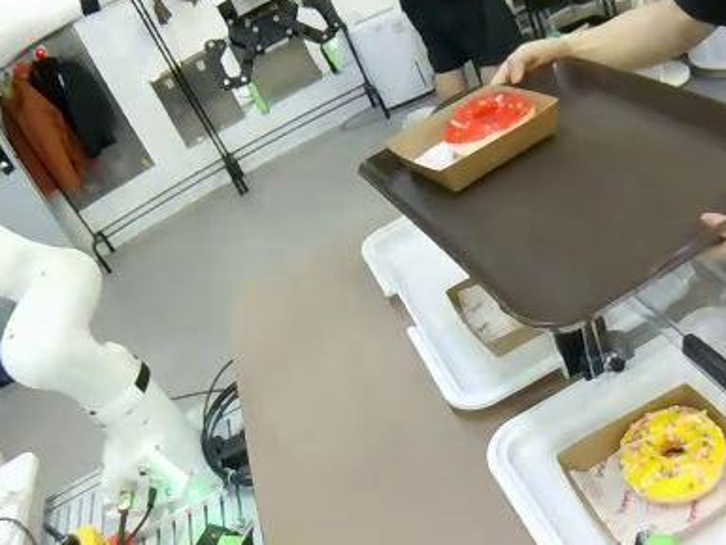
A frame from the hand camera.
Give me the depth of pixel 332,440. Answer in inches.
Roughly 30.3 in from the viewpoint.
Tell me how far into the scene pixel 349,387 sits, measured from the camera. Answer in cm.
83.3 cm or so.
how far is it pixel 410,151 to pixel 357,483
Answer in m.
About 0.350 m apart.
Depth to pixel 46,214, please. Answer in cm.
It's 381.3 cm away.
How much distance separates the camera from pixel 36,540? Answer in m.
Approximately 1.049 m.
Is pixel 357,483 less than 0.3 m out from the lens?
No
